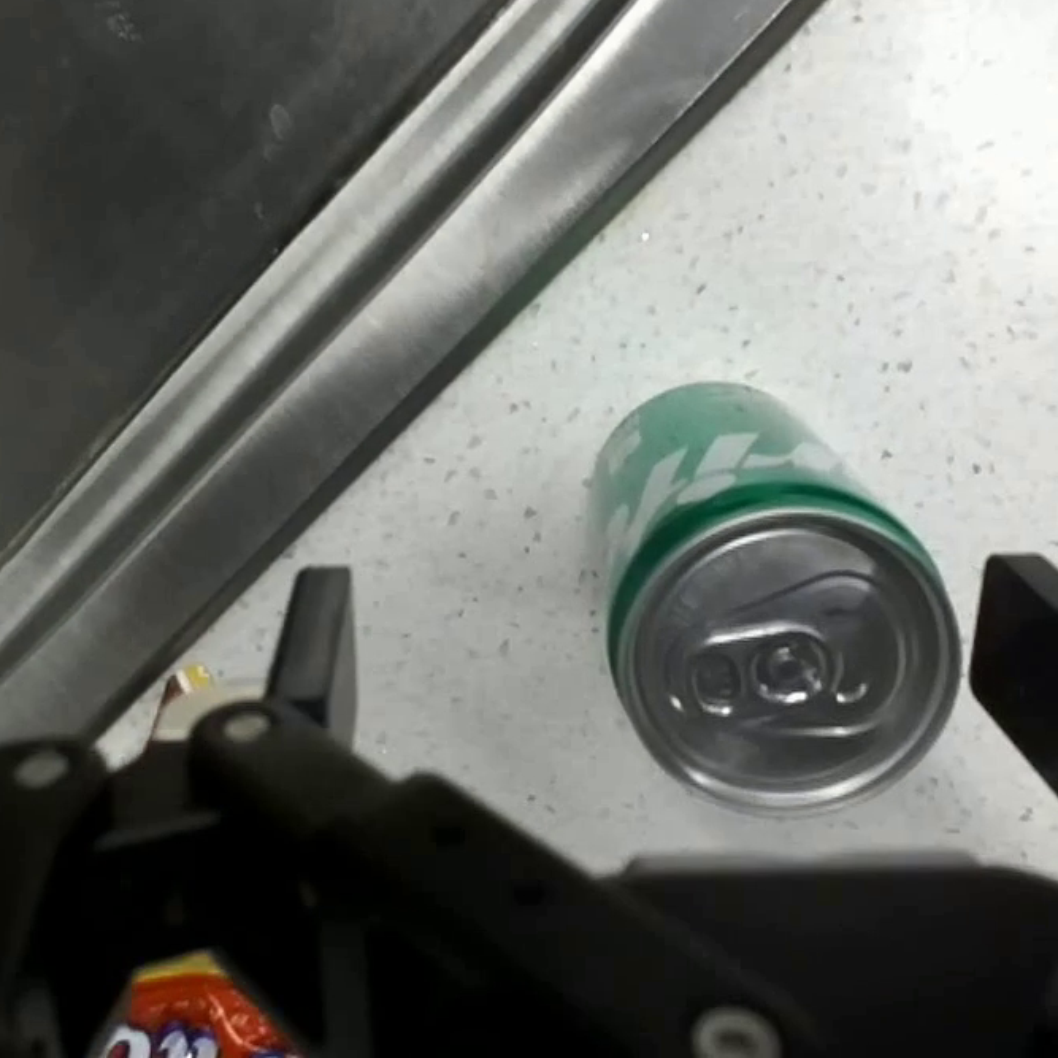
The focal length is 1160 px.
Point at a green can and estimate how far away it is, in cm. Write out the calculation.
Location: (778, 608)
Edges: (635, 723), (870, 493)
Span in pixels = √((870 - 635)² + (723 - 493)²) = 329 px
Physical span ≈ 5.3 cm
Distance = focal length · physical span / span in pixels = 1160 · 5.3 / 329 = 18.7 cm
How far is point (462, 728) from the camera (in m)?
0.307
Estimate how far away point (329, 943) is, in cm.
9.6
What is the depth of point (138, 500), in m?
0.300
